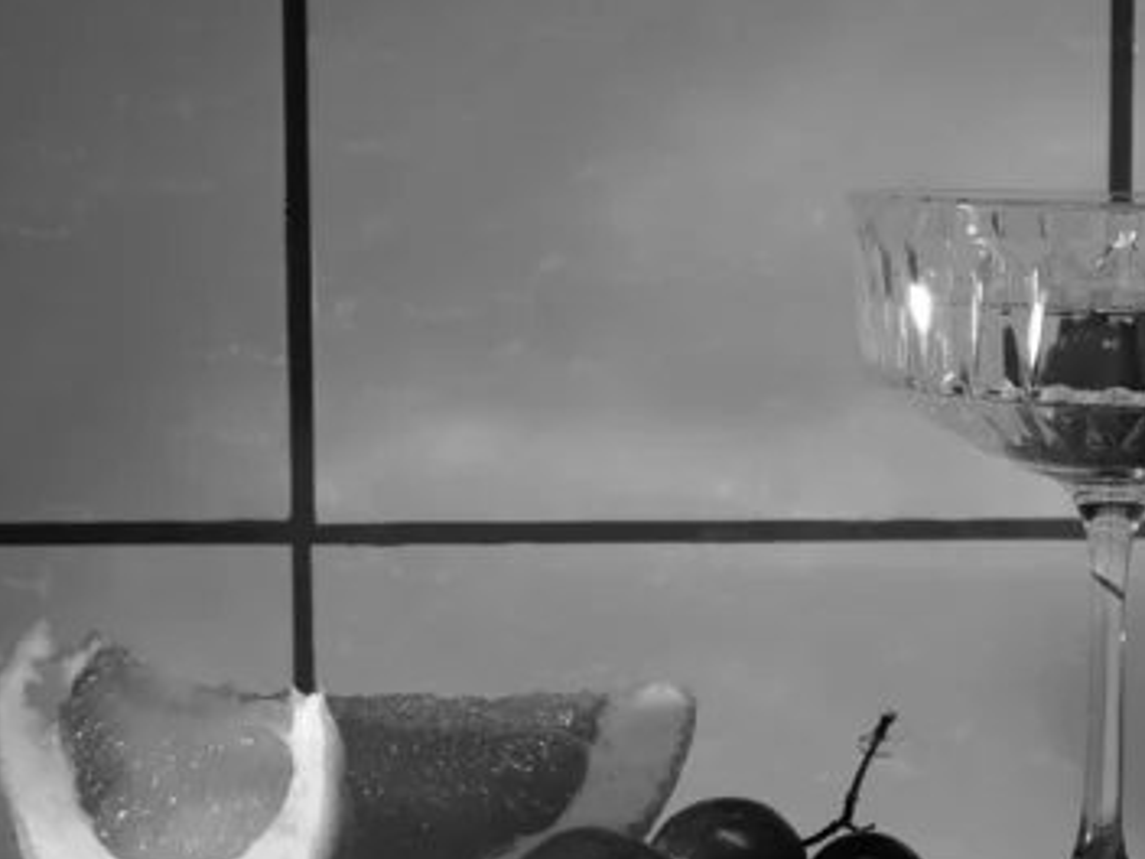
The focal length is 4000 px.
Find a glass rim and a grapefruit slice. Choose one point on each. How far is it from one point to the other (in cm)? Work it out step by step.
Glass rim: at (1127, 200), depth ≈ 72.2 cm
Grapefruit slice: at (492, 789), depth ≈ 73.7 cm
Gap in the image plane ≈ 15.8 cm
Depth gap = 73.7 - 72.2 = 1.5 cm
Straight-line distance = sqrt(gap in the image plane^2 + depth gap^2) = sqrt(15.8^2 + 1.5^2) = 15.9 cm
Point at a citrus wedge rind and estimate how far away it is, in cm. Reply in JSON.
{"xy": [596, 802], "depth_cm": 73.9}
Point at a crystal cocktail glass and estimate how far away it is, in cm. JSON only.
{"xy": [1110, 424], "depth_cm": 68.5}
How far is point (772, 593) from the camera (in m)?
0.937
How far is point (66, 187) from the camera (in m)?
0.934
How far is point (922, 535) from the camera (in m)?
0.931
